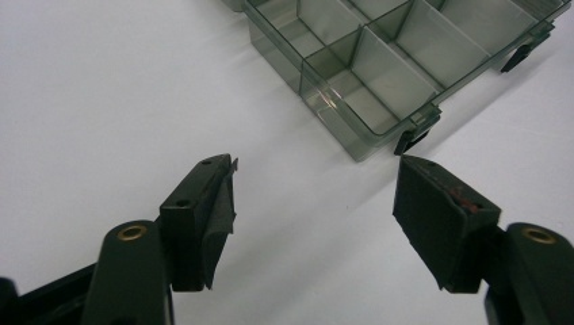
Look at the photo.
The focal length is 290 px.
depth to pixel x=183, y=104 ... 20.2 cm
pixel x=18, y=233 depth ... 16.1 cm
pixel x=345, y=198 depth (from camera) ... 18.2 cm
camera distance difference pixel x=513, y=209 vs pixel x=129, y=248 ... 12.3 cm
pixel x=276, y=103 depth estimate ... 20.7 cm
